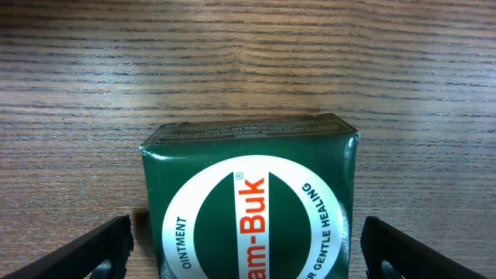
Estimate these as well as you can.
1. To aim at the green Zam-Buk box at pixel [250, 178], must I shift up or down in what my camera sees?
Up.
